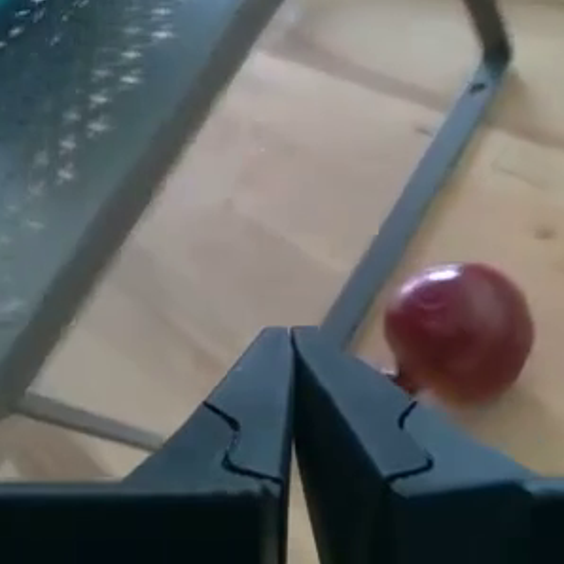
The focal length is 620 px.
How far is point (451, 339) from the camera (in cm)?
19.3
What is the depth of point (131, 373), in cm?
30.9
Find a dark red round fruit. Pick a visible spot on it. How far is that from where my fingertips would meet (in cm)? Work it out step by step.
Where the fingertips would meet: at (299, 347), depth ≈ 10.9 cm
Dark red round fruit: at (457, 326), depth ≈ 19.3 cm
Forward = object depth − fingertip depth = 19.3 − 10.9 = 8.4 cm
Right of the fingertips ≈ 5.8 cm
Down from the fingertips ≈ 0.8 cm
Straight-line distance = √(forward² + right² + down²) = √(8.4² + 5.8² + 0.8²) = 10.2 cm
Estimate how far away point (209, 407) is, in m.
0.073
